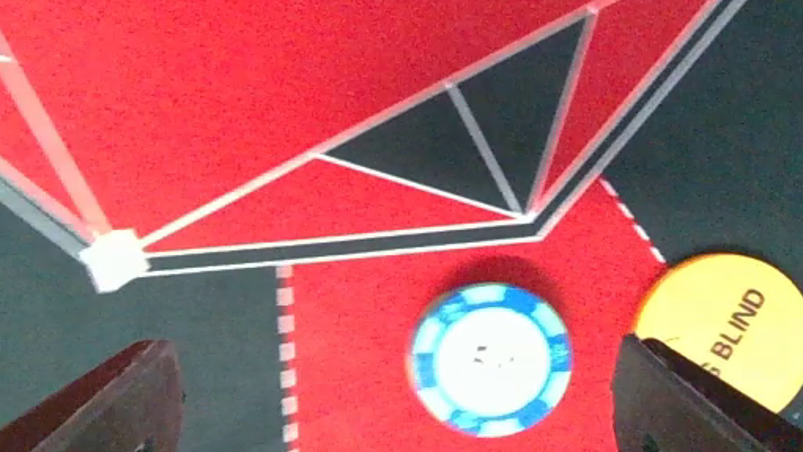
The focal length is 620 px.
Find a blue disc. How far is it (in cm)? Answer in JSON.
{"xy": [488, 363], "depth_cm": 15.7}
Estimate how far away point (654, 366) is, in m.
0.082
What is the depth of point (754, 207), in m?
0.165
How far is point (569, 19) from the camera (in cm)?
16.2
